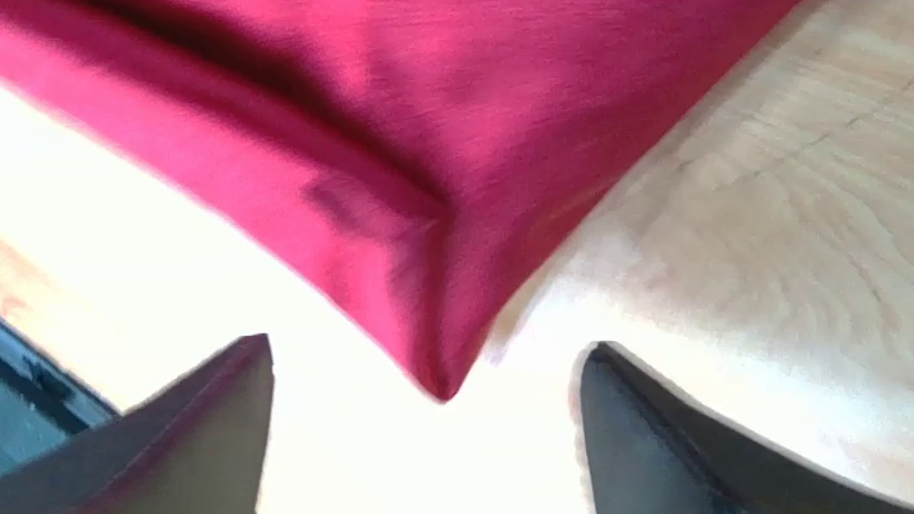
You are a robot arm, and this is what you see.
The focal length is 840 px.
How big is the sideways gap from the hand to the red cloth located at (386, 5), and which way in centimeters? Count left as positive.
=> 0.7
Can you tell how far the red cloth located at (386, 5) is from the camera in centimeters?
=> 16.5
